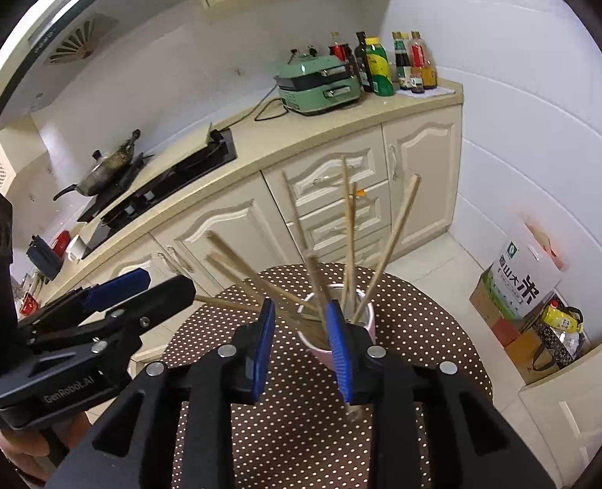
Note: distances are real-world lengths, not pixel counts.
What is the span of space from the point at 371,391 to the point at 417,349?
0.267m

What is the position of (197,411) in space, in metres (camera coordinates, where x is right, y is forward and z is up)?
(-0.028, 0.049, -0.045)

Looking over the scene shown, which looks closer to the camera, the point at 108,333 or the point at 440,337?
the point at 108,333

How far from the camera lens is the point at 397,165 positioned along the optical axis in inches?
30.33

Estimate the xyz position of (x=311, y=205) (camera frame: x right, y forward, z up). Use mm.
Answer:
(34, 775, 128)

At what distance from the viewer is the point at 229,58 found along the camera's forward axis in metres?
0.798

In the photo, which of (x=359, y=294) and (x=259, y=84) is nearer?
(x=359, y=294)

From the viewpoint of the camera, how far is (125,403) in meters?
0.045

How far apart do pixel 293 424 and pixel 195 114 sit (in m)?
1.191

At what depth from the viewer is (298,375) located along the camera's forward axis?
0.985 ft

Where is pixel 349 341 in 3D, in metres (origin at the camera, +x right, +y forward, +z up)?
(0.019, 0.086, -0.037)

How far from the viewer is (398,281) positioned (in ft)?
1.159

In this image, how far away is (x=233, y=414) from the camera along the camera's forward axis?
0.910ft

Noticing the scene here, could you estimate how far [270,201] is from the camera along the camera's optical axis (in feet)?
2.361

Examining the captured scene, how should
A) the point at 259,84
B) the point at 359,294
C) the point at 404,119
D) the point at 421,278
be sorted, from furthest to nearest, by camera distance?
the point at 421,278 → the point at 259,84 → the point at 404,119 → the point at 359,294

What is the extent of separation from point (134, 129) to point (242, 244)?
826 millimetres

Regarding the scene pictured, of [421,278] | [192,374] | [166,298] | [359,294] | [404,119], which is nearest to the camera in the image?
[192,374]

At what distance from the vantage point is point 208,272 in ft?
2.706

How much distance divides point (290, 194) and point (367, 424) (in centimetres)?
61.9

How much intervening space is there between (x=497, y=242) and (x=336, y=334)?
1.114 meters

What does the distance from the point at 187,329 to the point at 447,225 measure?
127.0 cm

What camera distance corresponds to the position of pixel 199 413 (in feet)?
0.159

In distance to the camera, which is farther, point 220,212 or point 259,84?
point 259,84
